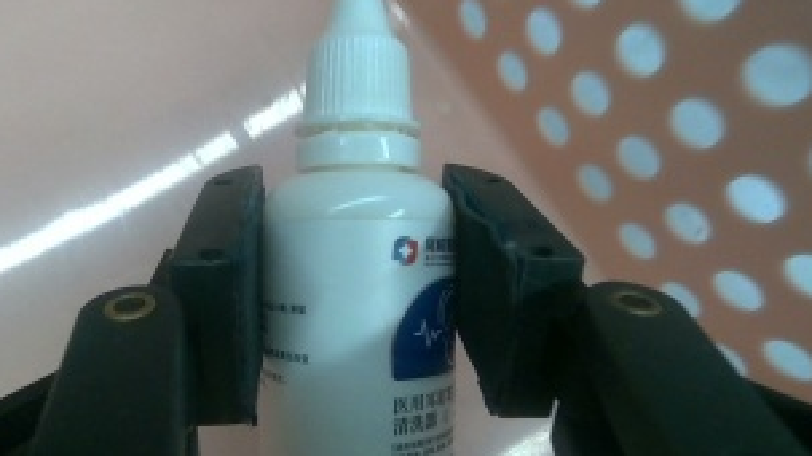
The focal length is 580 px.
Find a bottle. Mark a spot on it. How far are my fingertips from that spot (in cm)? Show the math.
Where the fingertips would meet: pixel (348, 227), depth ≈ 10.8 cm
Bottle: pixel (357, 328), depth ≈ 7.5 cm
Forward = object depth - fingertip depth = 7.5 - 10.8 = -3.3 cm
Right of the fingertips ≈ 0.0 cm
Down from the fingertips ≈ 1.4 cm
Total distance = sqrt(forward^2 + right^2 + down^2) = sqrt((-3.3)^2 + 0.0^2 + 1.4^2) = 3.6 cm
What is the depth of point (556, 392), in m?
0.079
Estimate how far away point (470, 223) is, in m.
0.085
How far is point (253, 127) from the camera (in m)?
0.145
